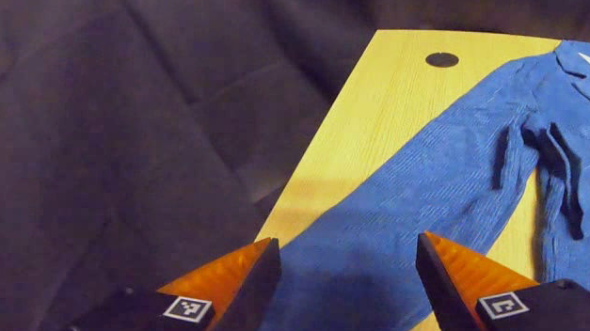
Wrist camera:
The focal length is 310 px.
Q1. Is there a sleeve in this image? Write 1 for yes and 0 for no.
A1. 1

Q2. Tell me the distance from the camera to the point at 406,126.
A2. approx. 29.9 cm

Q3. Give the pixel coordinates of the light wooden table. If something is missing from the image, reply "null".
A3. 373,96

